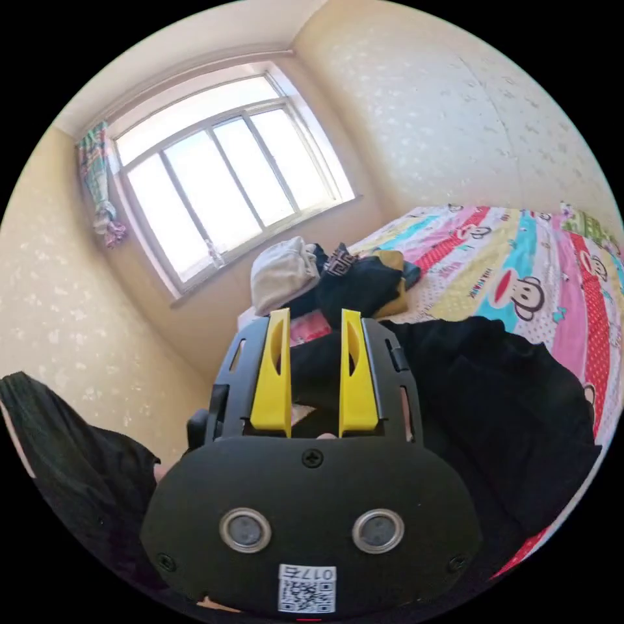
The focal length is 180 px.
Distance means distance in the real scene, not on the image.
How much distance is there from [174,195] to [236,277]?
0.910 meters

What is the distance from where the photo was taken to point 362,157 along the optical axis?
51.71 inches

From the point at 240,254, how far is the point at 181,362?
1.084 m

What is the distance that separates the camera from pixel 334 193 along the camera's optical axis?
1551mm

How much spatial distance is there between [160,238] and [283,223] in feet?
3.494

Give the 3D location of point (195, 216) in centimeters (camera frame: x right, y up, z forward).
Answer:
(-94.4, 82.0, 115.0)

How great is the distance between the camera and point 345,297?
0.508m

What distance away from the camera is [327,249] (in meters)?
1.606

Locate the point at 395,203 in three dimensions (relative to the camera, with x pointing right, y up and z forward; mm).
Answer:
(784, 1102, 1428)

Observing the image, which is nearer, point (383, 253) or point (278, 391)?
point (278, 391)

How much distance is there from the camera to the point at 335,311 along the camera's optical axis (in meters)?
0.516

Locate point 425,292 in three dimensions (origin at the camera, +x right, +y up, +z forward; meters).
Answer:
(0.347, 0.084, 0.498)

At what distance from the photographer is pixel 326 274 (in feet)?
1.788

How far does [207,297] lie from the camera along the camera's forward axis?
136.2 cm

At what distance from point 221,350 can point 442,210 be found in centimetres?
220.5

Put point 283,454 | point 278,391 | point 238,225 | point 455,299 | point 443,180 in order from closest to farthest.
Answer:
point 283,454, point 278,391, point 455,299, point 443,180, point 238,225

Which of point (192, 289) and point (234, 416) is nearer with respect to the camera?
point (234, 416)

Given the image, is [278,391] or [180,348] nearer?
[278,391]

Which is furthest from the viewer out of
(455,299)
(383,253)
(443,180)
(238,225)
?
(238,225)

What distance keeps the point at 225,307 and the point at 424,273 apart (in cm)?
144.9

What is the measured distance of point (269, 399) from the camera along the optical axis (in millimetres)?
67

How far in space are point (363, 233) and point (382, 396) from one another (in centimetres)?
184.0

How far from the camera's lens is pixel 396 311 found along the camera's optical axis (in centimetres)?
49.0
